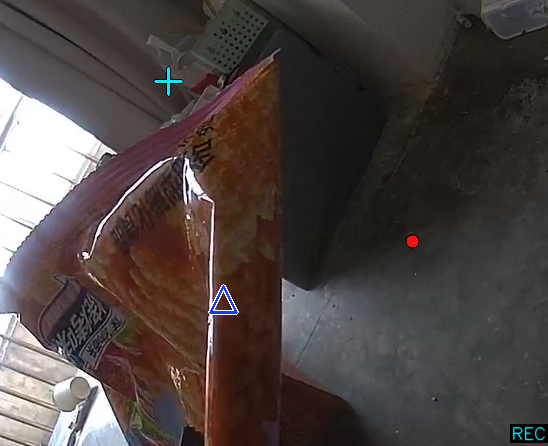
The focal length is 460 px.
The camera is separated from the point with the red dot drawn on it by 97 cm.
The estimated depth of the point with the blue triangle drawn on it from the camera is 8 cm.
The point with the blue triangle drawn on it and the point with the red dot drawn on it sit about 94 cm from each other.
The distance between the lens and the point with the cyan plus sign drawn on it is 129 cm.
